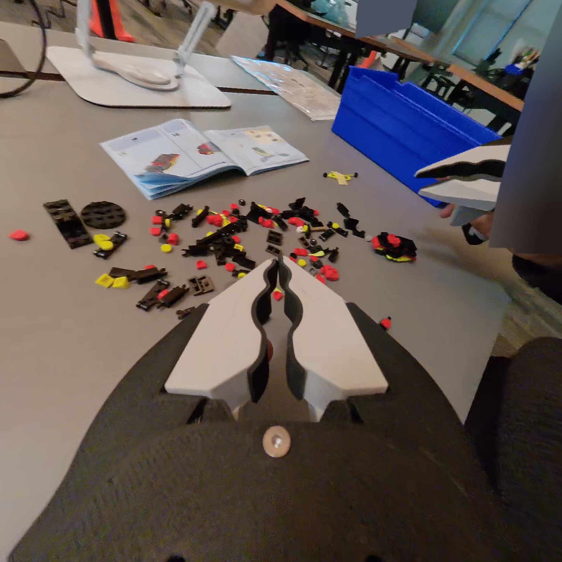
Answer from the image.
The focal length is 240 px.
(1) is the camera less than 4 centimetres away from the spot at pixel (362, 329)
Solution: no
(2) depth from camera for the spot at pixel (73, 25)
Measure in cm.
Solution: 205.3 centimetres
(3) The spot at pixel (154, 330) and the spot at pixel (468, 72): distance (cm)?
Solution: 186.2 centimetres
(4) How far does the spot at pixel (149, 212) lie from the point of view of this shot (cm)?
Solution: 22.6 centimetres
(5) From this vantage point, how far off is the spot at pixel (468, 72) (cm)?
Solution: 121.9 centimetres
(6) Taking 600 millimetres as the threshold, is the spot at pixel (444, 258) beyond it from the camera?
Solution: no
